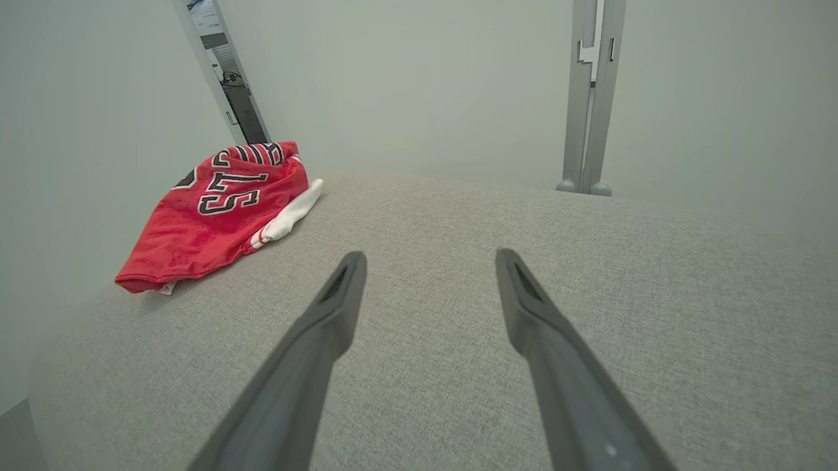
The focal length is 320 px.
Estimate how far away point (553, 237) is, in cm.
30.0
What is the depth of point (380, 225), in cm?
37.3
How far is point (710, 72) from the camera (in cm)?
47.7
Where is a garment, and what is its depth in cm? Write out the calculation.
Pixel: (209, 209)
Edges: (188, 174), (234, 261)
Size in the image = √((234 - 188)² + (261 - 174)²) = 98 px
Actual size ≈ 11.4 cm
Distance from the camera = focal length × actual size / size in the image = 320 × 11.4 / 98 = 37.2 cm
